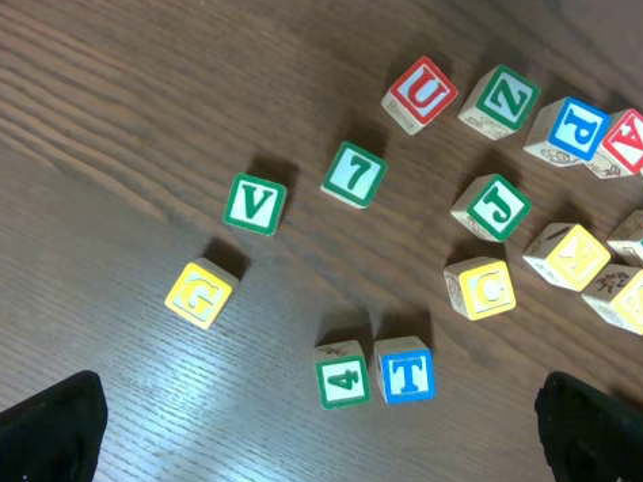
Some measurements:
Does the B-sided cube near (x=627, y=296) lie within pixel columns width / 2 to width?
yes
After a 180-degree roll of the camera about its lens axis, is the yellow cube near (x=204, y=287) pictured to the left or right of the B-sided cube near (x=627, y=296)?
right
